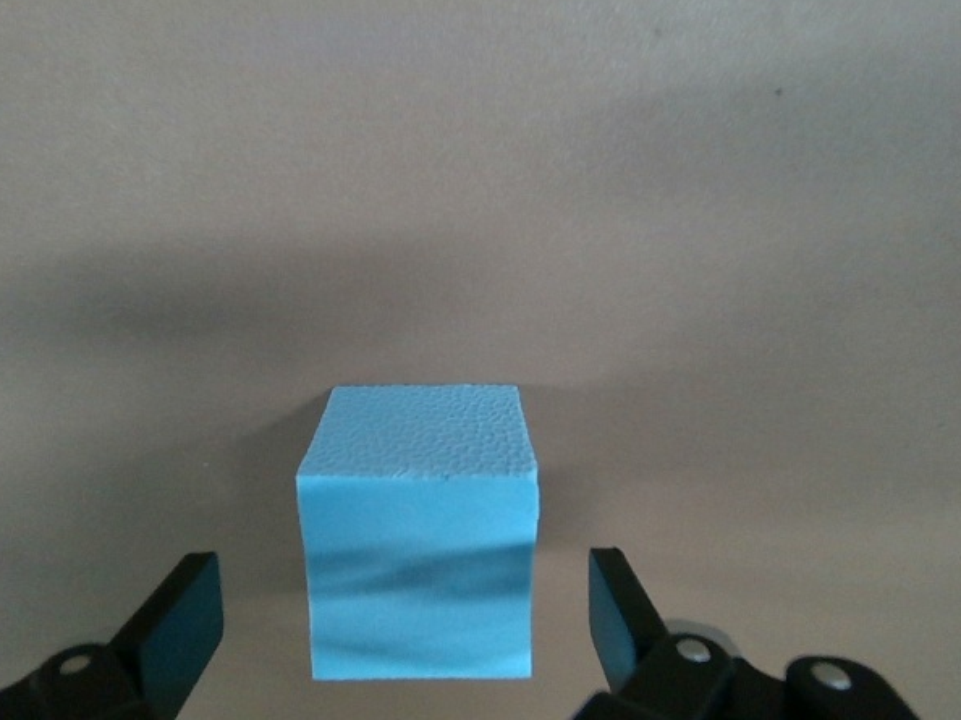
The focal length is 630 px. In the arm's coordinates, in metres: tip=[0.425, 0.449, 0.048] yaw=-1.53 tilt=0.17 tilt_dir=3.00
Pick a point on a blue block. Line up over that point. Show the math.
Blue block: at (419, 533)
Where the gripper would land: (406, 562)
Offset right in the image ≈ 0.005 m
Offset up in the image ≈ 0.020 m
Image right, in the arm's axes = (cos(yaw), sin(yaw)) = (cos(-1.53), sin(-1.53)) = (0.041, -0.999)
Image up, in the arm's axes = (-sin(yaw), cos(yaw)) = (0.999, 0.041)
Move = offset right × image right + offset up × image up = 0.005 × (0.041, -0.999) + 0.020 × (0.999, 0.041) = (0.020, -0.004) m
New position = tip + move = (0.425, 0.449) + (0.020, -0.004) = (0.445, 0.445) m
Distance to move = √(0.020² + (-0.004)²) = 0.02040 m
Lined up before moving (within 0.02 m)? 0.02040 ≥ 0.02, so no
